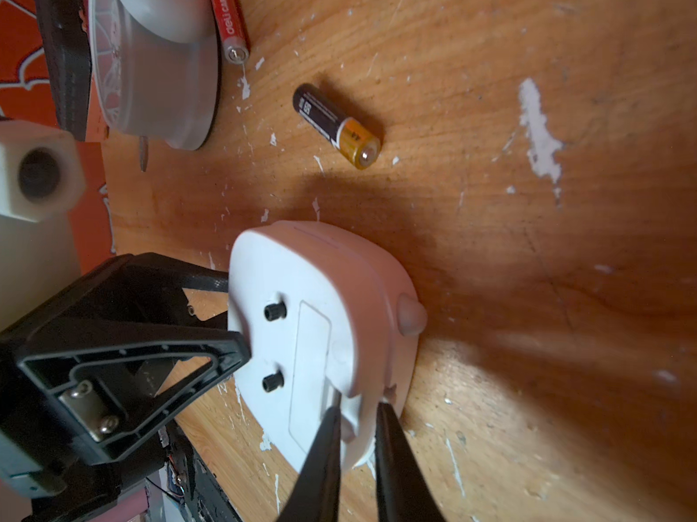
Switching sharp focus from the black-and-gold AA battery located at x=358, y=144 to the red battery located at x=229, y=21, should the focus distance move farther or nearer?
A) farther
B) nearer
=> A
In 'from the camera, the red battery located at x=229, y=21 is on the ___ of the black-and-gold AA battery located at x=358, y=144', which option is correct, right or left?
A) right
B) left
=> B
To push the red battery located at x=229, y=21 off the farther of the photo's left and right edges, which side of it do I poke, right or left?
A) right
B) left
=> B
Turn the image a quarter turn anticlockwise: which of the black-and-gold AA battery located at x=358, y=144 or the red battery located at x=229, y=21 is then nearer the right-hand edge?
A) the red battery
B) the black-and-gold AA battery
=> B
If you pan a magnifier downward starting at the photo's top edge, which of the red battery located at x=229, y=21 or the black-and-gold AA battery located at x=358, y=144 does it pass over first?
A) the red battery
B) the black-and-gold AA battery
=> A
